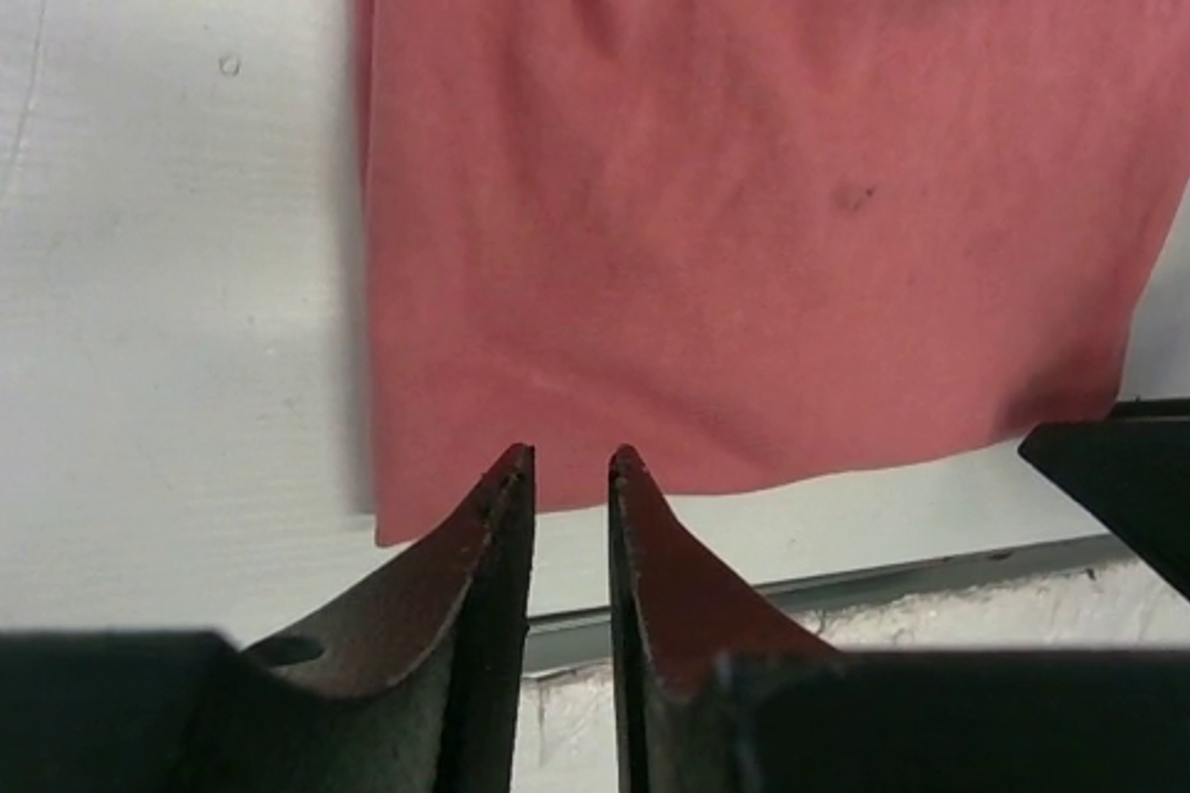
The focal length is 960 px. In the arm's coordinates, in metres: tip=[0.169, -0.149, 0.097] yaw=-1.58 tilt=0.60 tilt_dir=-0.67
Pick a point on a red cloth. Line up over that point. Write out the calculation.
Red cloth: at (792, 84)
Where the gripper would land: (431, 333)
Gap right in the image ≈ 0.093 m
Gap up in the image ≈ 0.052 m
Image right, in the arm's axes = (cos(yaw), sin(yaw)) = (cos(-1.58), sin(-1.58)) = (-0.009, -1.000)
Image up, in the arm's axes = (-sin(yaw), cos(yaw)) = (1.000, -0.009)
Move = gap right · image right + gap up · image up = 0.093 · (-0.009, -1.000) + 0.052 · (1.000, -0.009) = (0.051, -0.093) m
Goal = tip + move = (0.169, -0.149) + (0.051, -0.093) = (0.220, -0.242) m
Distance to move = √(0.051² + (-0.093)²) = 0.106 m
Lined up before the move (within 0.02 m)? 0.106 ≥ 0.02, so no
